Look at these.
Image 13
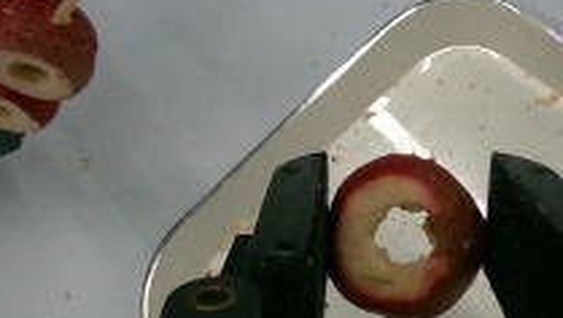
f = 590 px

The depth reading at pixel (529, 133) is 17 cm.
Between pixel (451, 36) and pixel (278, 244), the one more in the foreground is pixel (278, 244).
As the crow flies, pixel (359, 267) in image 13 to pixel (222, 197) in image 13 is 11 cm.
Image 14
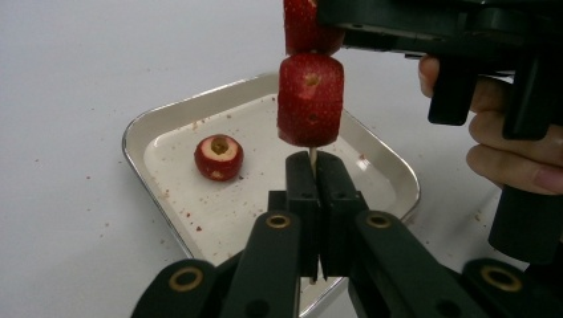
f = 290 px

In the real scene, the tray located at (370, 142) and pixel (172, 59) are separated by 18 cm, point to point.
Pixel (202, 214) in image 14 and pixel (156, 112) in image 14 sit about 8 cm from each other.
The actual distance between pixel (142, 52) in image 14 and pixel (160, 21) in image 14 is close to 6 cm.
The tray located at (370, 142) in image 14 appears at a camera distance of 21 cm.
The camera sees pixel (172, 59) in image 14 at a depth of 25 cm.
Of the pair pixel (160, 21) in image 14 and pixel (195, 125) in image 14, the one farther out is pixel (160, 21) in image 14.
